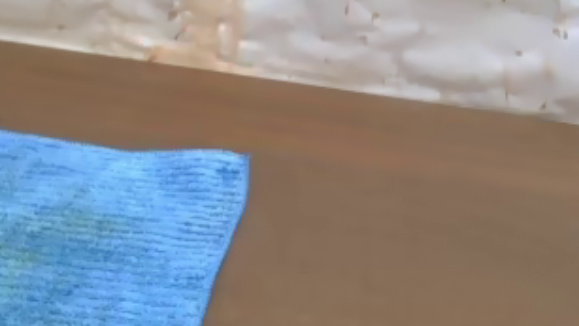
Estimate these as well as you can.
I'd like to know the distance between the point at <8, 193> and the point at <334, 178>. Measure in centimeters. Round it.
22 cm
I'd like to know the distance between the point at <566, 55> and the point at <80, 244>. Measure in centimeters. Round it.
47 cm
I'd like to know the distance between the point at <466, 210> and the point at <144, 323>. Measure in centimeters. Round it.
25 cm
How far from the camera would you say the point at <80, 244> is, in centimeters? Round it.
36 cm
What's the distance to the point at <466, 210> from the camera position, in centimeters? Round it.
44 cm
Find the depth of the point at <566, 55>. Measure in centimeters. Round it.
58 cm
